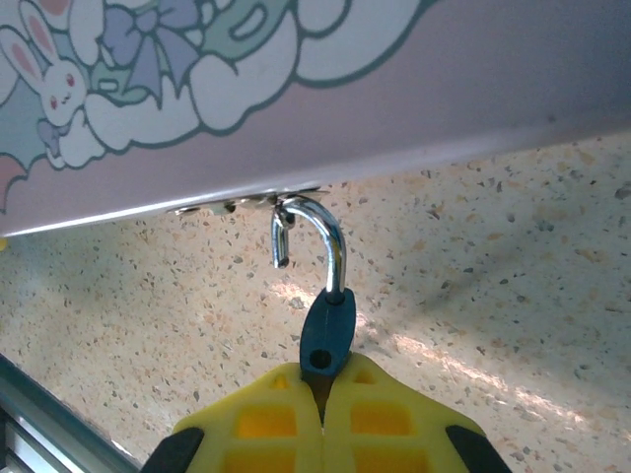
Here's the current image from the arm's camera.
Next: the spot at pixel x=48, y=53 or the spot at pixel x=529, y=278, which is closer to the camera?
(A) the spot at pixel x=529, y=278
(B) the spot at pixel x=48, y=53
B
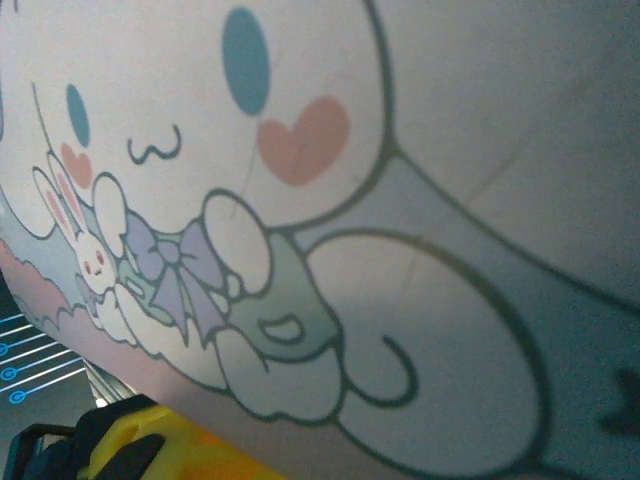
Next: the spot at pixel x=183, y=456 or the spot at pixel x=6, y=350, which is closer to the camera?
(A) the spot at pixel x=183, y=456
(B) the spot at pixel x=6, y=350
A
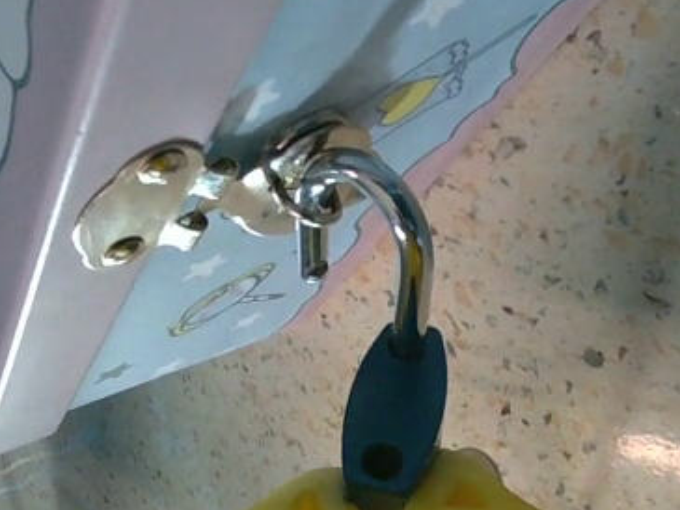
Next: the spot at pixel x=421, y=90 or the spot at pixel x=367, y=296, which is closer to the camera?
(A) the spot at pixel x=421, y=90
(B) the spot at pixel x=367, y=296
A
